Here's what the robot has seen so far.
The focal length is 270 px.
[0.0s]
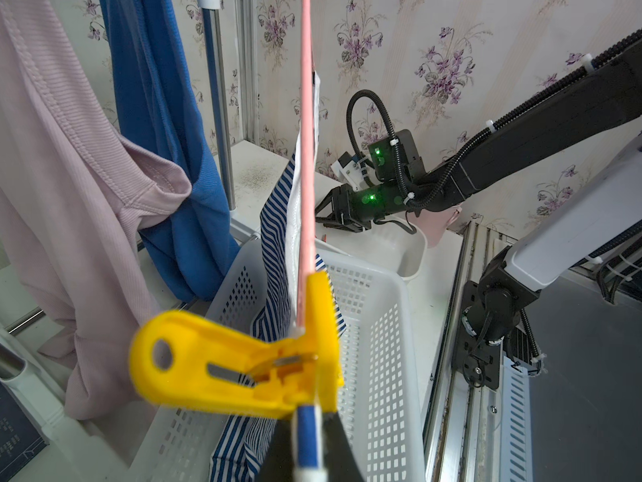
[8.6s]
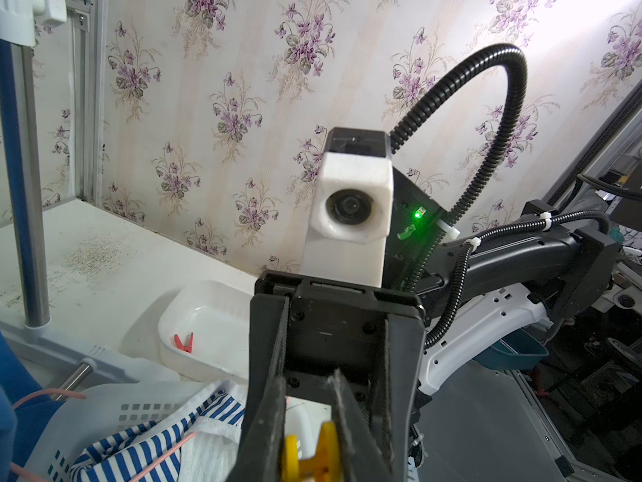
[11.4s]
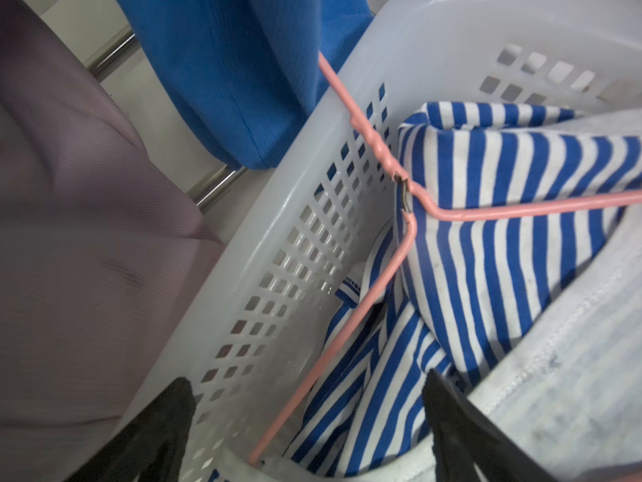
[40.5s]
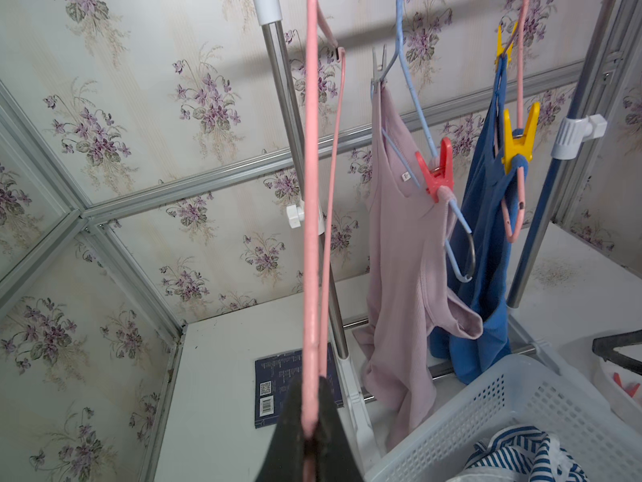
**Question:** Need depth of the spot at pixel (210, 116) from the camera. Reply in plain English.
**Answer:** The spot at pixel (210, 116) sits about 52.8 cm away.

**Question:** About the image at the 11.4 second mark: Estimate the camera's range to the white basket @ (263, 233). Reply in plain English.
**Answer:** About 10.6 cm.

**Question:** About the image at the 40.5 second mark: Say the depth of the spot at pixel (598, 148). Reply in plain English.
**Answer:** 71.3 cm or so.

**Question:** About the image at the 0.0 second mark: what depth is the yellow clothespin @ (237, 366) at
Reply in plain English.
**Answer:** About 7.2 cm.

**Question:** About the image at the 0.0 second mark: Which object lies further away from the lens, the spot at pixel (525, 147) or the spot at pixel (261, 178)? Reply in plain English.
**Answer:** My answer is the spot at pixel (261, 178).

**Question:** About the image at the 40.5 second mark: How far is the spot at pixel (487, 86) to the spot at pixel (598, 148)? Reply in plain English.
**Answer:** Estimated: 35.7 cm.

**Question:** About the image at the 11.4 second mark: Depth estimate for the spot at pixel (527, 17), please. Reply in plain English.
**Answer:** About 10.6 cm from the camera.

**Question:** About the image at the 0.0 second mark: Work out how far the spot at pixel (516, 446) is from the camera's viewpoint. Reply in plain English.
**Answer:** It's about 39.2 cm away.

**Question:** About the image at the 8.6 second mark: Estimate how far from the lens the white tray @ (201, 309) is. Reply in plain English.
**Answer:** Depth: 51.8 cm.

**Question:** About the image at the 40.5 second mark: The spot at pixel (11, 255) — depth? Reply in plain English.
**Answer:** Approximately 41.1 cm.

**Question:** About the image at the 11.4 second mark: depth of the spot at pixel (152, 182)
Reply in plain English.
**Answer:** It's about 16.5 cm away.

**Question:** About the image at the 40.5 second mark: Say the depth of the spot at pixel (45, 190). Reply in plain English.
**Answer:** I'd say 48.3 cm.

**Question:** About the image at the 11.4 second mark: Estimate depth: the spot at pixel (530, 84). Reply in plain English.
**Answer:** It's about 12.1 cm away.

